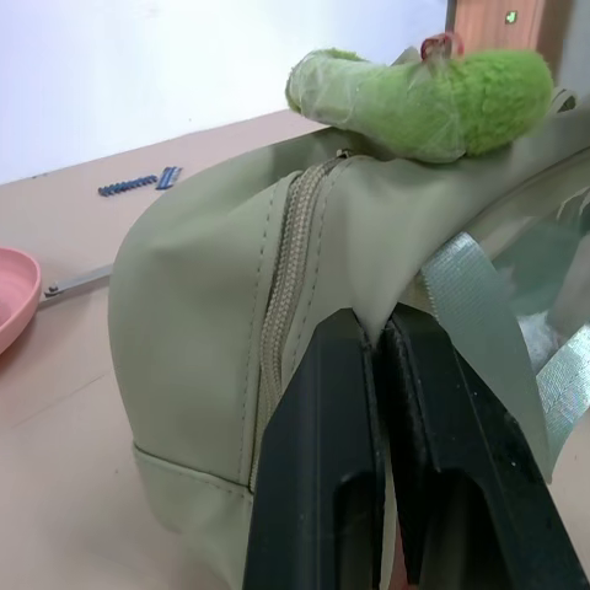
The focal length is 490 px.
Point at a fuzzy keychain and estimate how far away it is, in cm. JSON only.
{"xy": [438, 107], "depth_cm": 10.5}
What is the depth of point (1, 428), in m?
0.25
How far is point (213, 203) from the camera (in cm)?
13.4
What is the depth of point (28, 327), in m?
0.33
